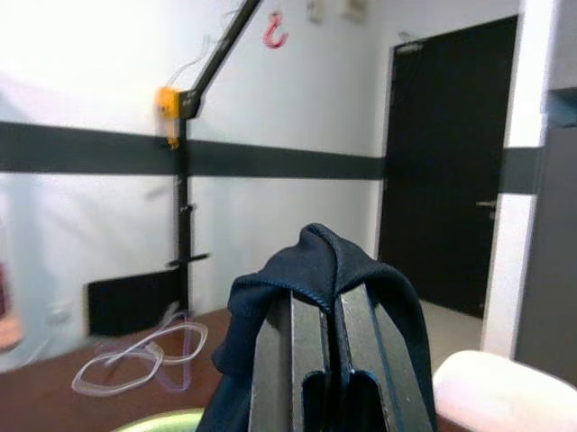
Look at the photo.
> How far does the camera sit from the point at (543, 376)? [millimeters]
672 millimeters.
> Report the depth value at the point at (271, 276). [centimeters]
8.9 centimeters.
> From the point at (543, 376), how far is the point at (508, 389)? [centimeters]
6.5 centimeters.
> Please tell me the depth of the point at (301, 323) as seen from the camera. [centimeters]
7.7 centimeters.
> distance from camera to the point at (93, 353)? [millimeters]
711 millimeters.
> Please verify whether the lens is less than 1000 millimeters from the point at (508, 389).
Yes.
